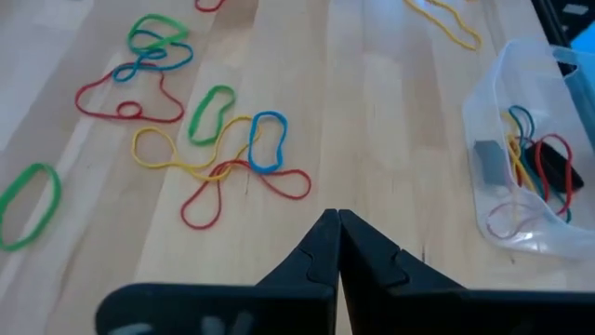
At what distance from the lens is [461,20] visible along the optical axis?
17.06 inches

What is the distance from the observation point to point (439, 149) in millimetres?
321

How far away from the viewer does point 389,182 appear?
295 mm

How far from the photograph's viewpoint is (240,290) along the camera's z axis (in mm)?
35

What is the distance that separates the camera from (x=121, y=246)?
0.777ft

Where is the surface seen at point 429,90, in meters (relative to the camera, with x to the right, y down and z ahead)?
(0.154, -0.096, 0.359)

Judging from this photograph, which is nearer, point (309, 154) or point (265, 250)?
point (265, 250)

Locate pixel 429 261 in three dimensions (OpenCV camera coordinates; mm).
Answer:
(115, 80, 264)

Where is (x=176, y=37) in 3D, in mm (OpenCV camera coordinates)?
(-142, -153, 343)

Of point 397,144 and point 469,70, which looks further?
point 469,70

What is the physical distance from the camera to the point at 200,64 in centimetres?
33.0

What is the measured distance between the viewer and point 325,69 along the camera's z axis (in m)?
0.352

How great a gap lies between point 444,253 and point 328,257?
0.793 ft

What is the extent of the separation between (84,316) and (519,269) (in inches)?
14.18

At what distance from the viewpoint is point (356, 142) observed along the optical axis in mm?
311

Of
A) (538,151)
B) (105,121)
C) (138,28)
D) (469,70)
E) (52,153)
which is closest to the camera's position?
(52,153)

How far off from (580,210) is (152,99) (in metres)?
0.455

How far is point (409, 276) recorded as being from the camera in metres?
0.060

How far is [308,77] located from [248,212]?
0.563 ft

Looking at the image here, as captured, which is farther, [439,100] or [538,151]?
[439,100]

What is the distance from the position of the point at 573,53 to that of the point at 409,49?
0.251m

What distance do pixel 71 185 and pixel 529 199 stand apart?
1.423 ft

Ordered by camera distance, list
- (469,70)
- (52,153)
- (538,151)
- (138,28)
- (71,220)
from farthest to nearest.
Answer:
(469,70) > (138,28) > (538,151) > (52,153) > (71,220)
